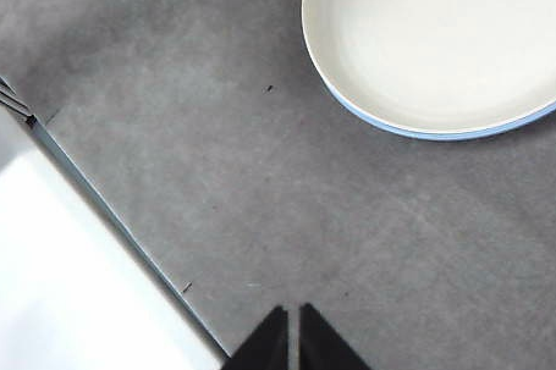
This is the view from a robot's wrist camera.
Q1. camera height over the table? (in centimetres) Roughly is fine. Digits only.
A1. 32

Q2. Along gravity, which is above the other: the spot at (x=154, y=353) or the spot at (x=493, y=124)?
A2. spot at (x=493, y=124)

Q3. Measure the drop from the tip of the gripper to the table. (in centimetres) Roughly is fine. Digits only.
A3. 21

